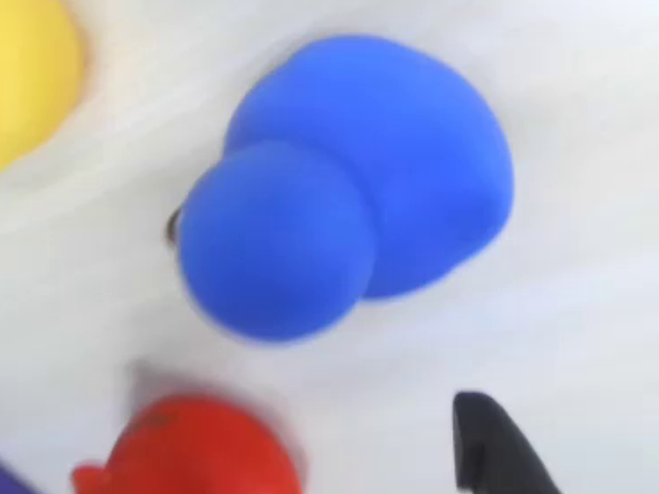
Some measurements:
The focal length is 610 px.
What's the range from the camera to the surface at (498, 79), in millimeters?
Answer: 104 mm
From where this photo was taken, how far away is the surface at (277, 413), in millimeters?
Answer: 146 mm
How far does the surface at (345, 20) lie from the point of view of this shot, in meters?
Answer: 0.104 m
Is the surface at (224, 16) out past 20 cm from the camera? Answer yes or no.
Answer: No
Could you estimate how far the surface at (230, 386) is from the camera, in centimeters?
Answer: 14.4 cm
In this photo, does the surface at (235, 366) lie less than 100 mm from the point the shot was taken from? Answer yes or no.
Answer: No
